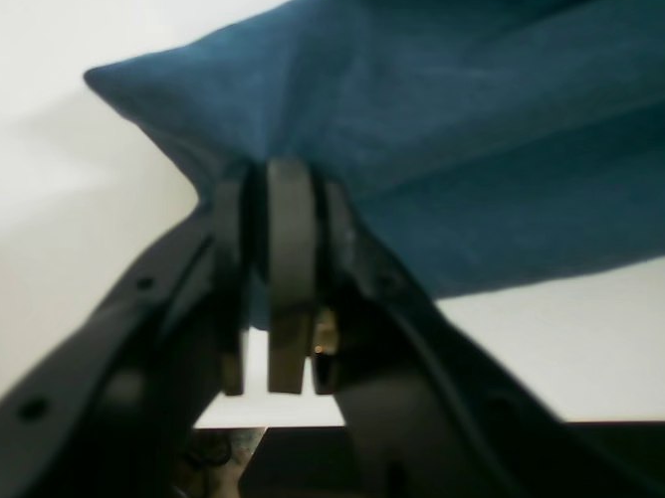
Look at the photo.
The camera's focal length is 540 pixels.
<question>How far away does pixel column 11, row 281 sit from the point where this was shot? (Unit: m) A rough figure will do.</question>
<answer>0.21 m</answer>
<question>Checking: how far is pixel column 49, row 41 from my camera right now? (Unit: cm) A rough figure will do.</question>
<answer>17 cm</answer>
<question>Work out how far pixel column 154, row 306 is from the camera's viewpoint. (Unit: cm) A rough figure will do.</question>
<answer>8 cm</answer>
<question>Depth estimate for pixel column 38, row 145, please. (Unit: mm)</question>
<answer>190 mm</answer>
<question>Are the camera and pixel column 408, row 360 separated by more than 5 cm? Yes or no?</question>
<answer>yes</answer>
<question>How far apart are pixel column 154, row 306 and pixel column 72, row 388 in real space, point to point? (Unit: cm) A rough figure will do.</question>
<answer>2 cm</answer>
